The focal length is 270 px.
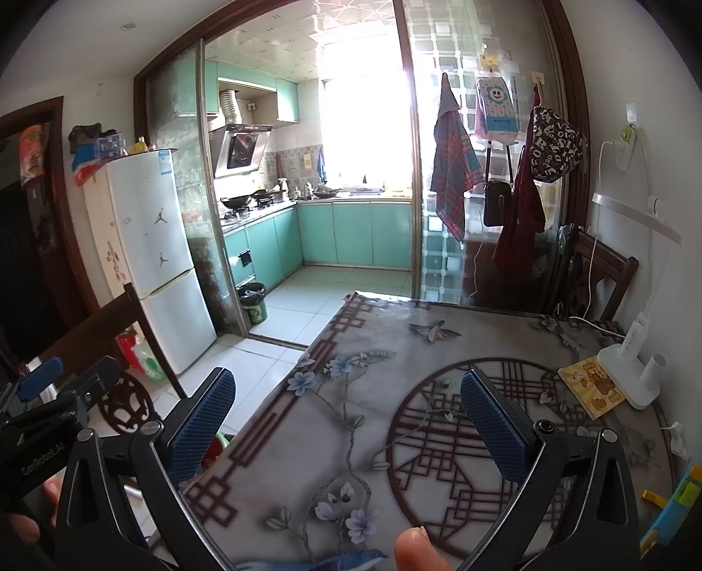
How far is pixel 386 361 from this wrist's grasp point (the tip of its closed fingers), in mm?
445

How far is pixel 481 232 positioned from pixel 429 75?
2.355 ft

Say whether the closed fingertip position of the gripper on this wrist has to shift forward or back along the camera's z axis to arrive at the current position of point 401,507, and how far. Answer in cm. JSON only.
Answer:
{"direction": "forward", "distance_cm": 14.0}

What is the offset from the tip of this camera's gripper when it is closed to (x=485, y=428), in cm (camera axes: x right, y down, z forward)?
(5.3, 1.8, -4.5)

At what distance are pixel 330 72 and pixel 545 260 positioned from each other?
9.884 ft

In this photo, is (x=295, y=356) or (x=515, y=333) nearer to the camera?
(x=515, y=333)

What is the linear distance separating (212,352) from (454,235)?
69.36 inches

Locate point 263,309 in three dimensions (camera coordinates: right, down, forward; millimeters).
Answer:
(-678, 177, 2116)

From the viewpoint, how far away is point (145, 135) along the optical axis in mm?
1427

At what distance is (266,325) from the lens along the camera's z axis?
208.0 cm

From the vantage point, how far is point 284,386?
1.652 feet

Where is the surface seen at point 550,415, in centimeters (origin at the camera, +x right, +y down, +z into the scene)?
(37.3, 23.4, 34.6)

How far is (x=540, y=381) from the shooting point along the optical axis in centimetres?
42.4

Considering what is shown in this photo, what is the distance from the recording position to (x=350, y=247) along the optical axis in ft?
9.460

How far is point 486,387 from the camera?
0.296 ft

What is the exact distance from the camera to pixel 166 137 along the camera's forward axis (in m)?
1.420

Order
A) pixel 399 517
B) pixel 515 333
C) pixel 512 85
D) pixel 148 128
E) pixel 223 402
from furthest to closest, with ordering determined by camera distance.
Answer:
1. pixel 148 128
2. pixel 512 85
3. pixel 515 333
4. pixel 399 517
5. pixel 223 402

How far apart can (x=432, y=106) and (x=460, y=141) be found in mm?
192

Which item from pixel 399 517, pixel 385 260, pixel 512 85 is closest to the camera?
pixel 399 517

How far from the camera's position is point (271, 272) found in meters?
2.594

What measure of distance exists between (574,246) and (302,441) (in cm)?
112.9

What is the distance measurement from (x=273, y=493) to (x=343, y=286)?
7.624ft

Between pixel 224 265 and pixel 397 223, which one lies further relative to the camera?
pixel 397 223

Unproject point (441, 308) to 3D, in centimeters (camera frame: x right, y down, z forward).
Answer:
(26.3, 5.8, 71.2)

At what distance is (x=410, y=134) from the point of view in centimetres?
98.6

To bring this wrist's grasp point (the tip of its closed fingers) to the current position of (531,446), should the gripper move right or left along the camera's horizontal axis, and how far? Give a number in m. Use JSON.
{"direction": "right", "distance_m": 0.055}

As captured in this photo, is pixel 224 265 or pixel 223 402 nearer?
pixel 223 402
